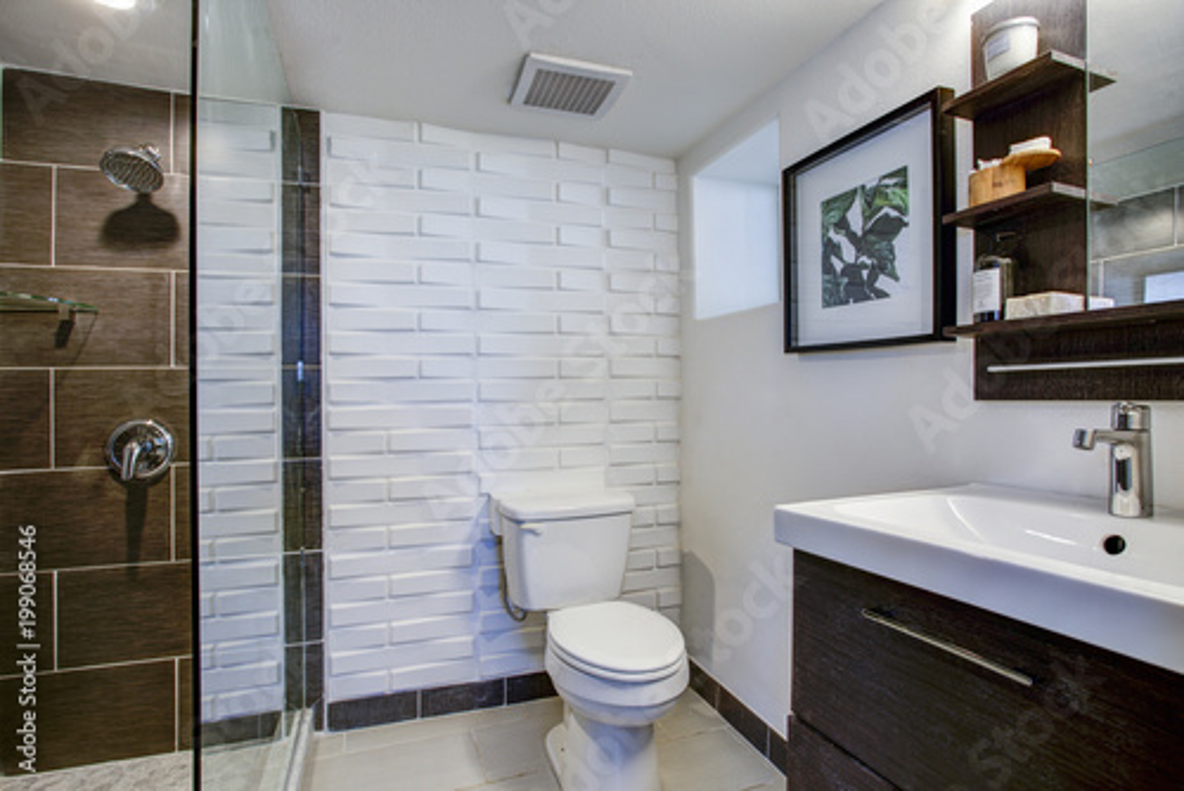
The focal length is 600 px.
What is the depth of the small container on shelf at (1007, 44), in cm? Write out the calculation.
Opposite edges: (982, 58), (1039, 29)
Real size ≈ 12.1 cm
Size in pixels = sqrt((1039 - 982)^2 + (58 - 29)^2) = 64 px
Distance = focal length * real size / size in pixels = 600 * 12.1 / 64 = 113.4 cm
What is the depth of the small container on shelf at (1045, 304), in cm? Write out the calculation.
Opposite edges: (1004, 309), (1085, 300)
Real size ≈ 14.5 cm
Size in pixels = sqrt((1085 - 1004)^2 + (309 - 300)^2) = 81 px
Distance = focal length * real size / size in pixels = 600 * 14.5 / 81 = 107.4 cm
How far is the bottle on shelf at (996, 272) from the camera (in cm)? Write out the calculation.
Opposite edges: (995, 233), (992, 321)
Real size ≈ 17.3 cm
Size in pixels = sqrt((995 - 992)^2 + (321 - 233)^2) = 88 px
Distance = focal length * real size / size in pixels = 600 * 17.3 / 88 = 118.0 cm
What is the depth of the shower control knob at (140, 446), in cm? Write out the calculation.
Opposite edges: (105, 450), (175, 450)
Real size ≈ 20.1 cm
Size in pixels = 175 - 105 = 70 px
Distance = focal length * real size / size in pixels = 600 * 20.1 / 70 = 172.3 cm
